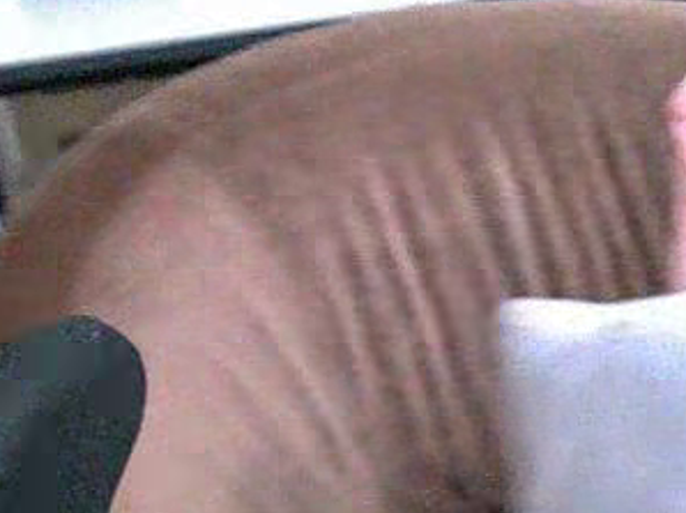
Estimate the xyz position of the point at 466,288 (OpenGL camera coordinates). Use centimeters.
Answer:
(8.8, -2.3, -66.4)

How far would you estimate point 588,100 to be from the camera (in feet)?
2.320

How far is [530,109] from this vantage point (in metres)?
0.697

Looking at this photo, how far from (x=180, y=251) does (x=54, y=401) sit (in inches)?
19.25

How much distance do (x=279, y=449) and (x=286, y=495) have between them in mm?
28

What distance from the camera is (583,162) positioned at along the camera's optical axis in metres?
0.698

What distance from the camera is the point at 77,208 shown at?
0.563 meters

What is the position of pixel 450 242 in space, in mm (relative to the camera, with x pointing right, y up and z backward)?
(76, 9, -661)

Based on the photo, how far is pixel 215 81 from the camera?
668 mm

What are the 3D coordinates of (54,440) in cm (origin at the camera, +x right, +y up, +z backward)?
(-2.3, -1.5, -7.5)

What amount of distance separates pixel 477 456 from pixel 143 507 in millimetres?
301

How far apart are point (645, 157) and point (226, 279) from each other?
0.339 metres

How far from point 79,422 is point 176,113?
0.575m

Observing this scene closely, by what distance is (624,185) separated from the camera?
703 millimetres

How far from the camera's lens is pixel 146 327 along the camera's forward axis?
514mm

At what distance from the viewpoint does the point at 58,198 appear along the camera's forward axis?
1.884 feet

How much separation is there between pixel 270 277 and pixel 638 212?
29.3cm

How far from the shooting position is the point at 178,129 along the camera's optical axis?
0.625 meters
